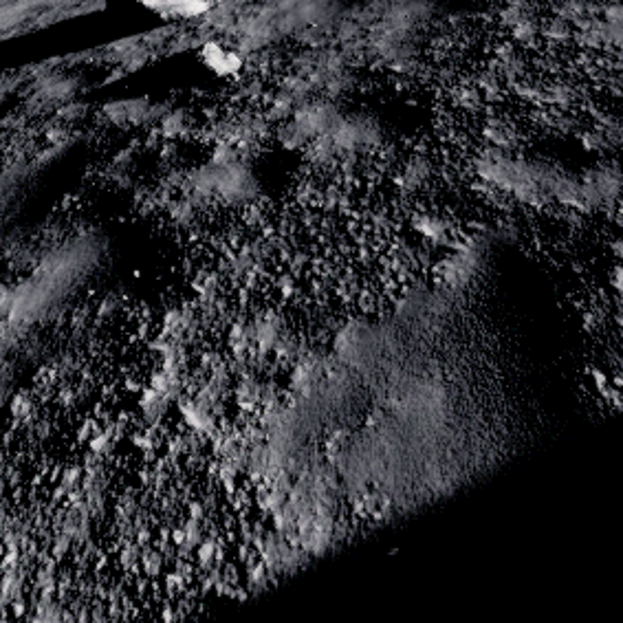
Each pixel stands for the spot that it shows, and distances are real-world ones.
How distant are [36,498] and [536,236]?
271 cm

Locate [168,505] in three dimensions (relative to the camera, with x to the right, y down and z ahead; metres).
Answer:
(-0.59, 0.77, 3.20)

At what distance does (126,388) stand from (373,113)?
2779 mm

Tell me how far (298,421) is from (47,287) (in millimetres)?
2174

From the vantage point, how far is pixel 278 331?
3774 millimetres

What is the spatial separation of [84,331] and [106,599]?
165cm

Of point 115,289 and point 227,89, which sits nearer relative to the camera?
point 115,289

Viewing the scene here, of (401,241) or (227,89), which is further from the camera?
(227,89)

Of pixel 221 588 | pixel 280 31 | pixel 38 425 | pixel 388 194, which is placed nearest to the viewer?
pixel 221 588

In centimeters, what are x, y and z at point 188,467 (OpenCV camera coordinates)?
(-53, 65, 331)

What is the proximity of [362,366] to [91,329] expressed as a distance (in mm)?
1682

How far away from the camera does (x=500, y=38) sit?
5.57 meters

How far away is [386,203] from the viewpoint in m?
4.32

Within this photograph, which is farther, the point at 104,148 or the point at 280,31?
the point at 280,31

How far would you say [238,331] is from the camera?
3.85 metres

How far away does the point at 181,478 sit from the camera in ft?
10.8

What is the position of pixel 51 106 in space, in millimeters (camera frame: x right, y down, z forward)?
(-2658, -2125, 7132)

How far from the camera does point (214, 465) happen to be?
3285 mm

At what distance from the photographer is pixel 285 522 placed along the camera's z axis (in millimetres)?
3004

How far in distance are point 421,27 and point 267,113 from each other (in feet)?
5.86

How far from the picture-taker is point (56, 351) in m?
4.14

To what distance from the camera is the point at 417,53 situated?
582 centimetres

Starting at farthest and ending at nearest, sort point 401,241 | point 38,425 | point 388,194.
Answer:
point 388,194 > point 401,241 > point 38,425
